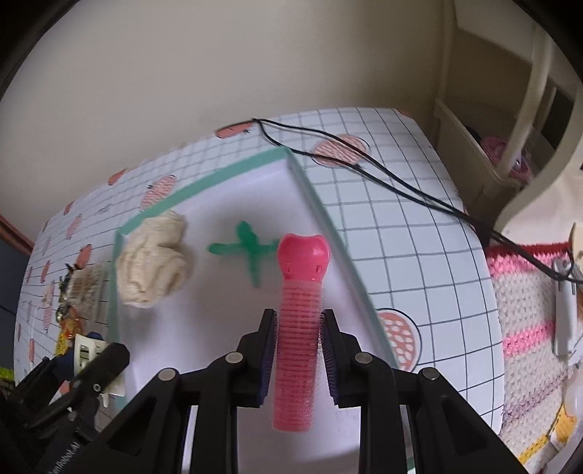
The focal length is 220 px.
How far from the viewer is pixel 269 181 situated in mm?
227

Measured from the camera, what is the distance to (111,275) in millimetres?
183

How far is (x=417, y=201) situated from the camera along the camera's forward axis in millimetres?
187

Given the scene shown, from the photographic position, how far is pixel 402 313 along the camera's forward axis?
149mm

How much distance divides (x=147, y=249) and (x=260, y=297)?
11.3 centimetres

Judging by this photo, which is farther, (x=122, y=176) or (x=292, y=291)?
(x=122, y=176)

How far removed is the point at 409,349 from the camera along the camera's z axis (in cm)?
13.7

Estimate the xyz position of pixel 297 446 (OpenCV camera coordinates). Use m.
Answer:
(0.001, 0.136, 0.117)

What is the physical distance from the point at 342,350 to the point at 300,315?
0.031 m

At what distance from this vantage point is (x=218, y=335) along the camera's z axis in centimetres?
16.4

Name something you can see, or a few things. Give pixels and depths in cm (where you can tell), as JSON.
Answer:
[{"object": "pink hair roller", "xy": [300, 317], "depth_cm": 11.0}, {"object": "cream fluffy scrunchie", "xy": [153, 259], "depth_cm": 15.5}, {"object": "small green hair clip", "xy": [247, 251], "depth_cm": 19.1}, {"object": "black cord", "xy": [376, 179]}, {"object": "knitted pink-and-white cloth", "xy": [528, 310]}]

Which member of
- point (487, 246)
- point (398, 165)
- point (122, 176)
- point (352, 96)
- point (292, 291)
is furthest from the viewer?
point (122, 176)

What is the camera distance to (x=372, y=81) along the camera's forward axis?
270 mm

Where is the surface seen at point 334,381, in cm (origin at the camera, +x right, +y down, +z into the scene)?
(1.4, 4.6, 7.4)

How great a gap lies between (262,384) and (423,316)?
0.427 ft

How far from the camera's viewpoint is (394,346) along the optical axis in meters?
0.140

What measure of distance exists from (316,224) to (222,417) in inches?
6.53

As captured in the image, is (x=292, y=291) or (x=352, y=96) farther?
(x=352, y=96)
